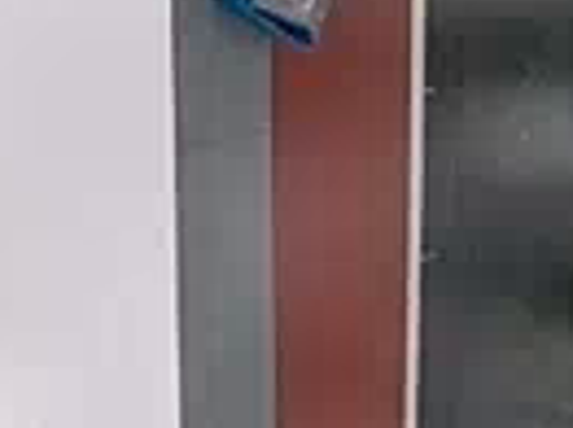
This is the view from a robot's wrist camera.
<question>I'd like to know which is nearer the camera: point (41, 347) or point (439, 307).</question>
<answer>point (41, 347)</answer>
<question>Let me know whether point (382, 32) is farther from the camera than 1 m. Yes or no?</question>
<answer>yes</answer>
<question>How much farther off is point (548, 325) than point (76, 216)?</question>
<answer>4.48 m</answer>
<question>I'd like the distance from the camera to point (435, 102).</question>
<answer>3.04 m</answer>
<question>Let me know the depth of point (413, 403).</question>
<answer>3.06 m</answer>
